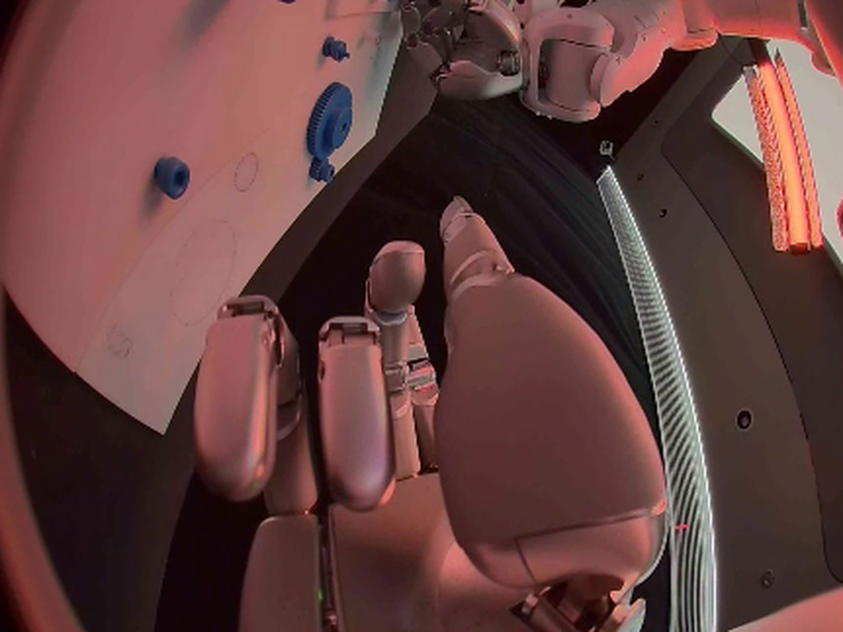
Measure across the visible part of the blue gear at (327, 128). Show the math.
Physical span ≈ 7.5 cm
Edge pixels: (310, 175), (343, 87)
Span in pixels = √((343 - 310)² + (175 - 87)²) = 94 px
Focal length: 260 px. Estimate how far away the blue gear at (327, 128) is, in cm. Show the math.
Depth = focal length · physical span / span in pixels = 260 · 7.5 / 94 = 20.7 cm
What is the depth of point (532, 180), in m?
1.532
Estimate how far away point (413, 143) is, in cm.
103.2
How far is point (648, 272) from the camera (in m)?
1.648
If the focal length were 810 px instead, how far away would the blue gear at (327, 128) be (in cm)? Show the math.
Depth = focal length · physical span / span in pixels = 810 · 7.5 / 94 = 64.6 cm
